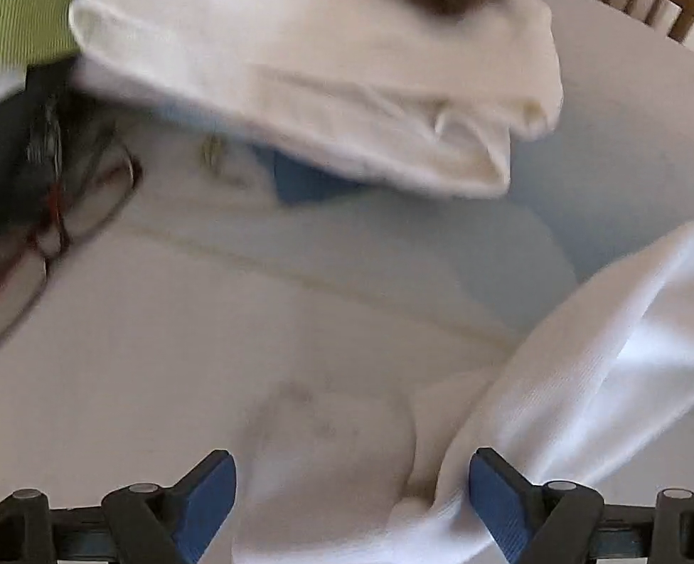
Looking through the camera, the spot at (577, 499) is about 8.9 centimetres away.
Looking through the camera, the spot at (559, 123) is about 38.2 centimetres away.
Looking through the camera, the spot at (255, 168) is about 28.2 centimetres away.
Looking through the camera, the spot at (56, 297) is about 21.5 centimetres away.
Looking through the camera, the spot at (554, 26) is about 50.2 centimetres away.
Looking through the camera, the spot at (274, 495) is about 18.2 centimetres away.
